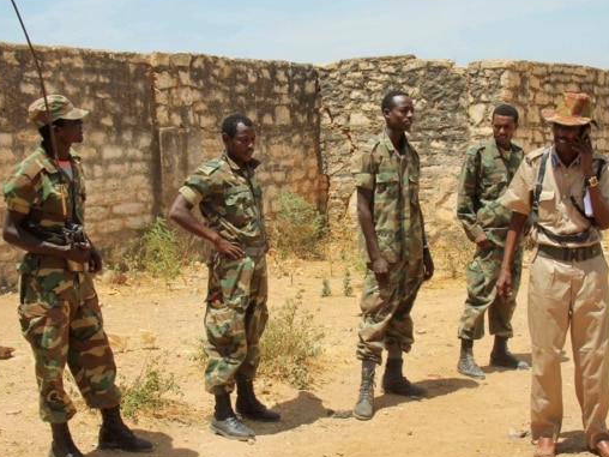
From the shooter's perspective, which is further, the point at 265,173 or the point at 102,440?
the point at 265,173

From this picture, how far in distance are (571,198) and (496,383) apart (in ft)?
6.49

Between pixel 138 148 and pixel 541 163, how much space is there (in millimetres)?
6036

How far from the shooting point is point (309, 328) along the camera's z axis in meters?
7.33

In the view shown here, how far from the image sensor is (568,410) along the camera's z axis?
5.25 metres

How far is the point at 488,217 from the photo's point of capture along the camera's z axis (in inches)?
237

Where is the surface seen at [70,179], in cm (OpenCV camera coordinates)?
(-112, -24, 422)

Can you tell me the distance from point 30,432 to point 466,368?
292cm

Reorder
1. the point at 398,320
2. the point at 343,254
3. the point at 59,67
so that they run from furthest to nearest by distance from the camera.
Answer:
the point at 343,254, the point at 59,67, the point at 398,320

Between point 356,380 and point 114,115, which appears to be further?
point 114,115

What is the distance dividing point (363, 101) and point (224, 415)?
24.0 ft

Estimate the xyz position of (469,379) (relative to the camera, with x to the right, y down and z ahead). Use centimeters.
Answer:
(113, 103, 604)

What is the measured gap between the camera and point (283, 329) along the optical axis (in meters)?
6.34

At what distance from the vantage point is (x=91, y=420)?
4.97 meters

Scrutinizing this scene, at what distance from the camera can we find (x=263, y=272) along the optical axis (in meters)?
4.87

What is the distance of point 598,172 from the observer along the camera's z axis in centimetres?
432

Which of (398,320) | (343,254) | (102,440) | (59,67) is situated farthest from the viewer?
(343,254)

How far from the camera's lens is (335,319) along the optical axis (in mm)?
7853

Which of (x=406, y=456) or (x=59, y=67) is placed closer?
(x=406, y=456)

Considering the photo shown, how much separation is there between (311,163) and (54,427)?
26.2ft

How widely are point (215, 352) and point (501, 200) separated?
67.8 inches

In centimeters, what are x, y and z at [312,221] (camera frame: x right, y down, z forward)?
(10, -9, 1124)

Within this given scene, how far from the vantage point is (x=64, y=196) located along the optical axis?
415 cm
